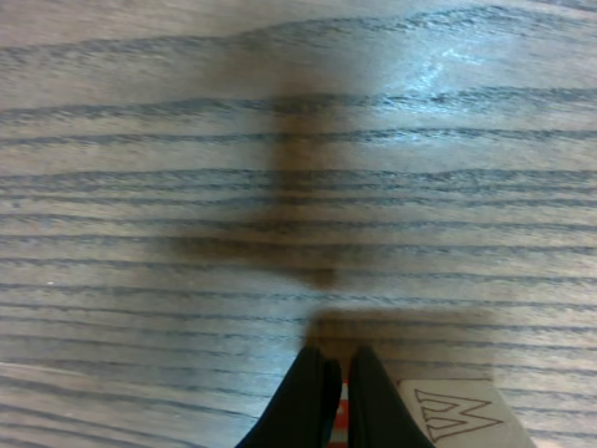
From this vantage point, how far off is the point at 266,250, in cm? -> 11 cm
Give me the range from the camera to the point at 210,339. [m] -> 0.12 m
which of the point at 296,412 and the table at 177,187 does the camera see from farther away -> the table at 177,187
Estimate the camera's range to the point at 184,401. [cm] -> 13 cm
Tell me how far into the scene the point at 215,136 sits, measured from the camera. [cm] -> 11 cm
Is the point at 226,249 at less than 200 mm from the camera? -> yes
